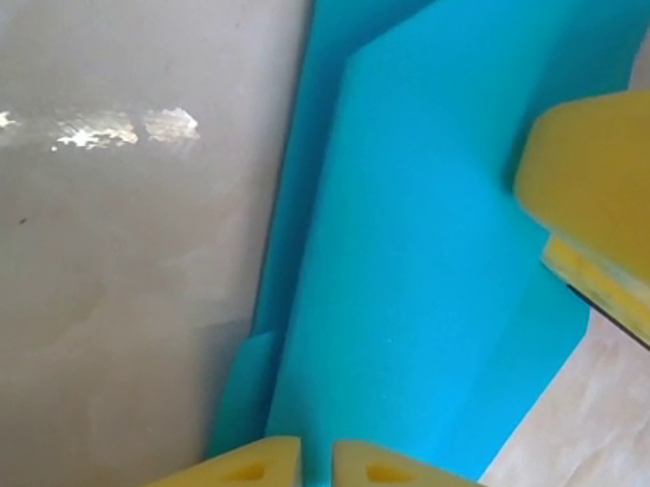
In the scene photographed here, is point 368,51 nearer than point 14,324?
No

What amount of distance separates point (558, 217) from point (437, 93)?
0.091 feet

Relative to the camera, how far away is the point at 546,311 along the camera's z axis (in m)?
0.143

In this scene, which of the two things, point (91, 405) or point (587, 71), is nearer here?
point (91, 405)

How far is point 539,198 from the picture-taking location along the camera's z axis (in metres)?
0.113

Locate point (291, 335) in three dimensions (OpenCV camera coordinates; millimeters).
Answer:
(-5, 13, 98)

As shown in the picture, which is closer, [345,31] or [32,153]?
[32,153]

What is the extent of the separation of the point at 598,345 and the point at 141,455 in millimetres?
121

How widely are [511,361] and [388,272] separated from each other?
4.5 centimetres

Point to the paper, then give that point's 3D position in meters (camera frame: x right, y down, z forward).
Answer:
(442,207), at (0.020, -0.006, 0.114)

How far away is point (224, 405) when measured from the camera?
9.5 centimetres

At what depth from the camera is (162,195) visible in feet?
0.273

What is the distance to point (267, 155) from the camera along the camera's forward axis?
0.092m

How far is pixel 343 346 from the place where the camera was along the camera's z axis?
0.345 ft

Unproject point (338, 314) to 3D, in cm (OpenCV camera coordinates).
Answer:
(0.2, 1.1, 10.3)

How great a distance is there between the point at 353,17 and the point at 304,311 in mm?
43

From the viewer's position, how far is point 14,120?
0.070 meters

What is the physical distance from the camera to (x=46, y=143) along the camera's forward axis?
7.3cm
